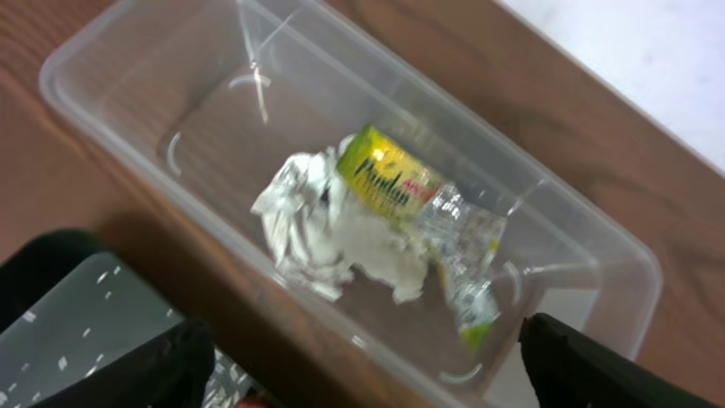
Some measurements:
Question: Looking at this photo, what's the depth of the tub at x=101, y=57?
A. 9.2 centimeters B. 18.8 centimeters C. 26.9 centimeters D. 13.2 centimeters
Answer: B. 18.8 centimeters

Question: Looking at this photo, what's the depth of the point at x=526, y=203?
A. 22.8 centimeters B. 14.1 centimeters
Answer: A. 22.8 centimeters

Question: Looking at this photo, what's the depth of the yellow-green wrapper at x=415, y=197?
A. 40.9 centimeters B. 111.4 centimeters C. 24.8 centimeters D. 67.5 centimeters
Answer: C. 24.8 centimeters

Question: Looking at this photo, what's the depth of the crumpled white tissue at x=312, y=232?
A. 24.6 centimeters B. 12.5 centimeters
Answer: A. 24.6 centimeters

Question: Looking at this photo, what's the depth of the point at x=509, y=45?
A. 20.7 centimeters B. 97.0 centimeters C. 58.0 centimeters D. 34.7 centimeters
Answer: D. 34.7 centimeters

Question: Looking at this photo, what's the depth of the point at x=26, y=382?
A. 22.2 centimeters B. 44.2 centimeters
Answer: A. 22.2 centimeters

Question: Which is closer: the point at x=44, y=363, the point at x=537, y=111?
A. the point at x=44, y=363 B. the point at x=537, y=111
Answer: A. the point at x=44, y=363

